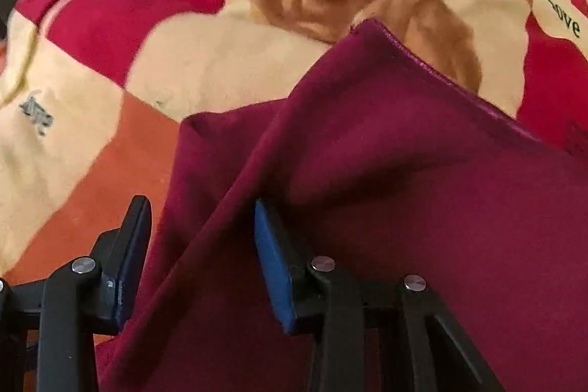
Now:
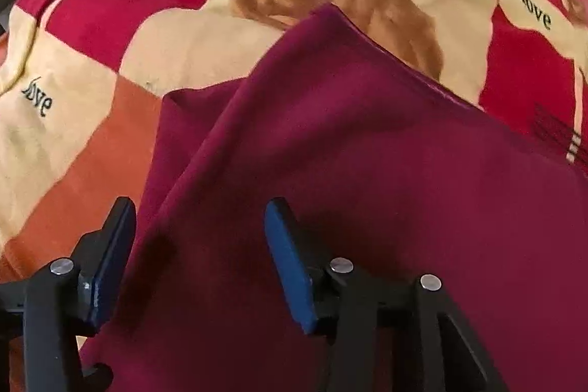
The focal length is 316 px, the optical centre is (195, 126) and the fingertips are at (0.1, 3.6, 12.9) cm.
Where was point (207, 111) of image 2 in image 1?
[233, 138]
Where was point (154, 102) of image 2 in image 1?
[166, 124]
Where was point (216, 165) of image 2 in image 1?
[246, 200]
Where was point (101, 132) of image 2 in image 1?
[105, 157]
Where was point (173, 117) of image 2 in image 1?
[190, 145]
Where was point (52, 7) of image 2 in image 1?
[54, 12]
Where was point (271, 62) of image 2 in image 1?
[315, 81]
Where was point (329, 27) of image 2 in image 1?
[375, 46]
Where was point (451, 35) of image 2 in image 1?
[488, 46]
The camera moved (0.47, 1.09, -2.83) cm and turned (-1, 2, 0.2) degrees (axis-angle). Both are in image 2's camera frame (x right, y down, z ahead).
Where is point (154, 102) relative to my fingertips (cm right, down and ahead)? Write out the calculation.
In image 1: (166, 124)
Lens distortion: small
With the camera's turn undone = (166, 124) rotated by (1, -2, -0.2) degrees = (155, 119)
Parallax in y = 119 - 102 = 17 px
Pixels from centre = 119 - 126 = -7 px
Depth = (focal length · move down - pixels from centre · move ahead) / parallax = (316 · 1.09 - (-7) · (-2.83)) / 17 = (344.44 - 19.81) / 17 = 324.63 / 17 = 19.1 cm
Right of the camera = (x - centre x) · depth / focal length = (154 - 195) · 19.1 / 316 = -2.5 cm
Down from the camera = (y - centre y) · depth / focal length = (102 - 126) · 19.1 / 316 = -1.5 cm
From the fingertips = (right, down, depth) - fingertips = (-2.5, -1.5, 19.1) - (0.1, 3.6, 12.9) = (-2.6, -5.1, 6.2) cm
Is that point where the fingertips would close? no
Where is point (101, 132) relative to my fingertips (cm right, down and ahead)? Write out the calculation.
In image 1: (105, 157)
Lens distortion: small
With the camera's turn undone = (105, 157) rotated by (1, -2, -0.2) degrees = (93, 152)
Parallax in y = 152 - 132 = 20 px
Pixels from centre = 152 - 126 = 26 px
Depth = (focal length · move down - pixels from centre · move ahead) / parallax = (316 · 1.09 - 26 · (-2.83)) / 20 = (344.44 - (-73.58)) / 20 = 418.02 / 20 = 20.9 cm
Right of the camera ≈ -6.4 cm
Down from the camera ≈ 0.5 cm
From the fingertips = (right, down, depth) - fingertips = (-6.4, 0.5, 20.9) - (0.1, 3.6, 12.9) = (-6.5, -3.1, 8.0) cm
Is that point where the fingertips would close? no
